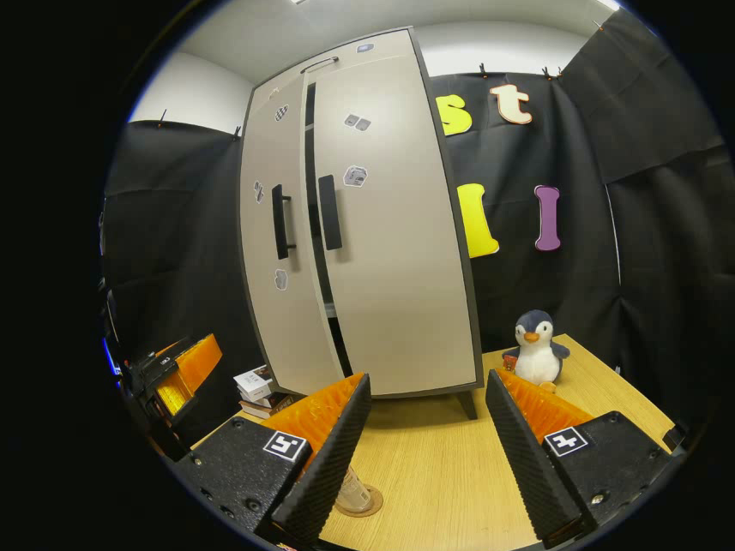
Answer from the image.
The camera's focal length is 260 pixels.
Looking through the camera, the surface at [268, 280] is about 54.5 cm away.
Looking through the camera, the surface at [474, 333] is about 41.5 cm away.
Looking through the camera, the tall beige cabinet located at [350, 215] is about 44.5 cm away.
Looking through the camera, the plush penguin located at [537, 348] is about 46.5 cm away.
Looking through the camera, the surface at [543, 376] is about 44.2 cm away.
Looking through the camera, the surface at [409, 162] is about 41.1 cm away.
